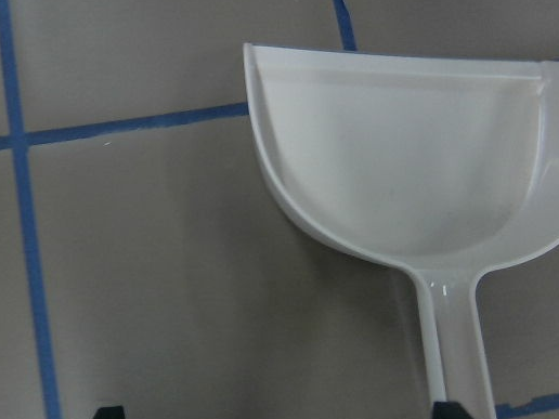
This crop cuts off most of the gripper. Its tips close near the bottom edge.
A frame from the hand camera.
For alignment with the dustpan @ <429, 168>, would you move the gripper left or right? Going by the photo, right.
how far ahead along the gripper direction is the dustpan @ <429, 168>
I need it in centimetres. About 21.2 centimetres, forward only.
